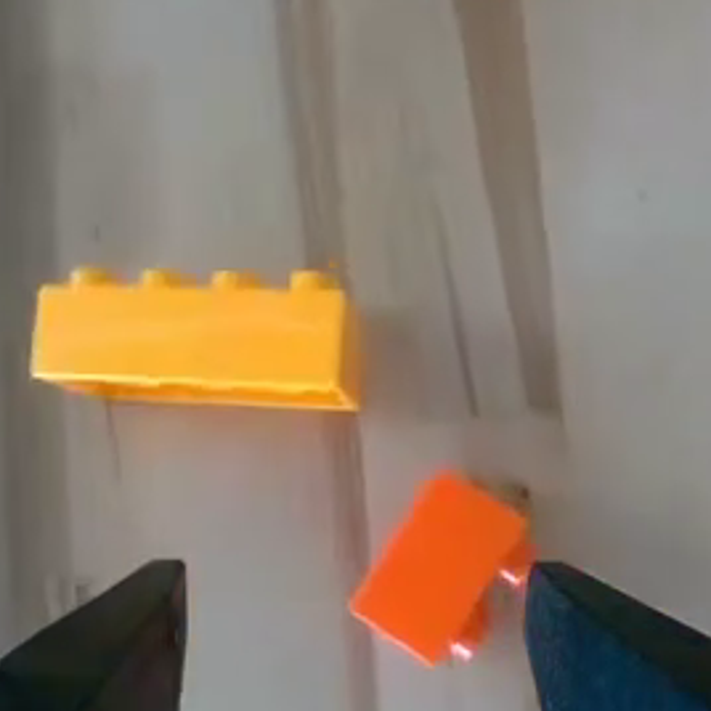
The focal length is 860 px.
- Suppose someone at the camera is told the small orange block at (460, 550) is rightward of the yellow block at (165, 340). Were they told the truth?
- Yes
- Is the claim 'the yellow block at (165, 340) is not on the left side of the photo' correct?
- No
